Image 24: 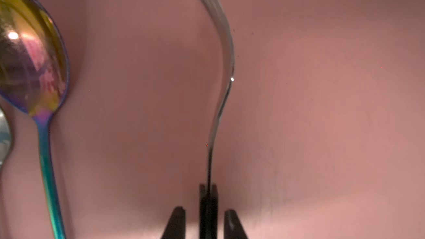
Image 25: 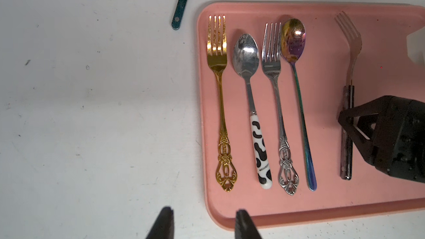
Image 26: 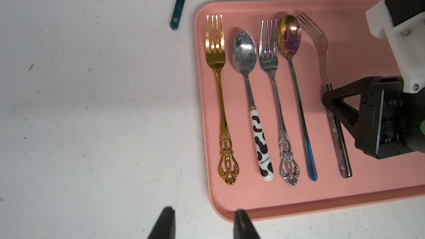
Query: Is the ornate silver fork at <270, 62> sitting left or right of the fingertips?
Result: right
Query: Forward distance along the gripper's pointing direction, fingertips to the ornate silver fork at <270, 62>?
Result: 8.9 inches
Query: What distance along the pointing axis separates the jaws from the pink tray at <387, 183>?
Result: 5.8 inches
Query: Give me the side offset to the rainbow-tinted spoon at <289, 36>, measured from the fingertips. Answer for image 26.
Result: 4.5 inches right
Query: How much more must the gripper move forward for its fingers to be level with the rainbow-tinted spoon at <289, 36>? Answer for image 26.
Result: 9.5 inches
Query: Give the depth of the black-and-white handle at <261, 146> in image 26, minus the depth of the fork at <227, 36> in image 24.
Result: 6.5 inches
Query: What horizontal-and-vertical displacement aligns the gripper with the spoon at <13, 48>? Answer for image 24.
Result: 3.2 inches left and 2.5 inches up
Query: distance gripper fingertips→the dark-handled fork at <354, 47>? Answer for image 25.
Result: 13.2 inches
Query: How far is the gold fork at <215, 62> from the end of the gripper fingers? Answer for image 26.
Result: 8.6 inches
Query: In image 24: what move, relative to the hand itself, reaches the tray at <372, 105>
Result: 3.3 inches right, 1.3 inches up and 1.4 inches forward
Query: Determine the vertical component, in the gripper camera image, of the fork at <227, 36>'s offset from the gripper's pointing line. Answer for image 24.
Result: 2.5 inches up
